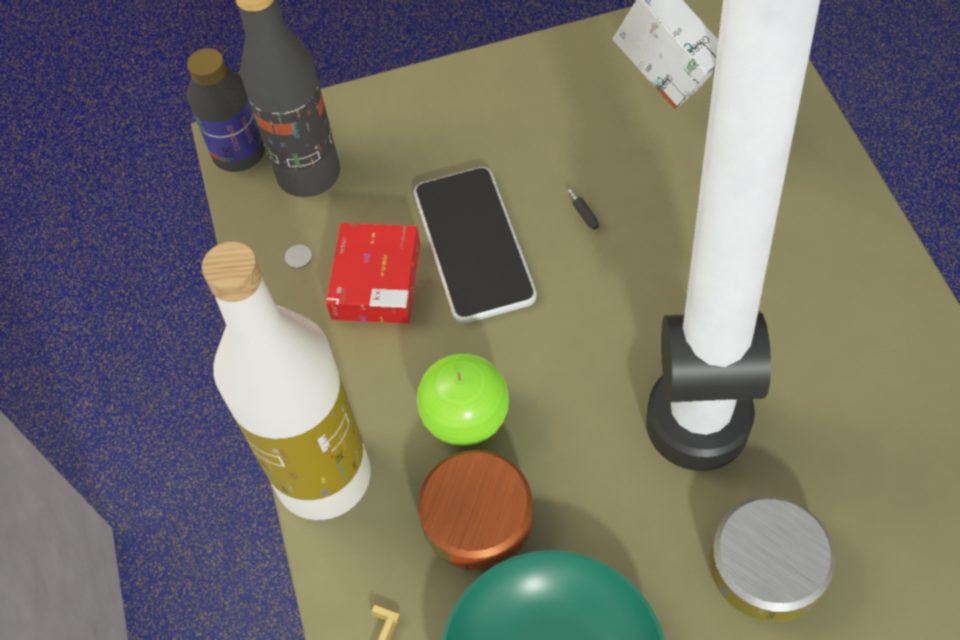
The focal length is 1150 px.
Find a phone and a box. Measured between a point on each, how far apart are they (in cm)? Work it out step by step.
Phone: at (474, 245), depth ≈ 99.5 cm
Box: at (374, 273), depth ≈ 96.2 cm
Difference across the image ≈ 8.7 cm
Depth difference = 99.5 − 96.2 = 3.3 cm
Total distance = √(difference across the image² + depth difference²) = √(8.7² + 3.3²) = 9.3 cm
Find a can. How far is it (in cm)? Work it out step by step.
Location: (772, 558)
Edge pixels: (714, 538), (830, 580)
Size in the image = √((830 − 714)² + (580 − 538)²) = 123 px
Physical size ≈ 8.3 cm
Depth = focal length × physical size / size in the image = 1150 × 8.3 / 123 = 77.6 cm
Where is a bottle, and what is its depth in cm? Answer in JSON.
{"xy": [223, 112], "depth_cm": 99.3}
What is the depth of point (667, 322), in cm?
79.5
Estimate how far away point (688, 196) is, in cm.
101.9
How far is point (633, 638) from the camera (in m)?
0.81
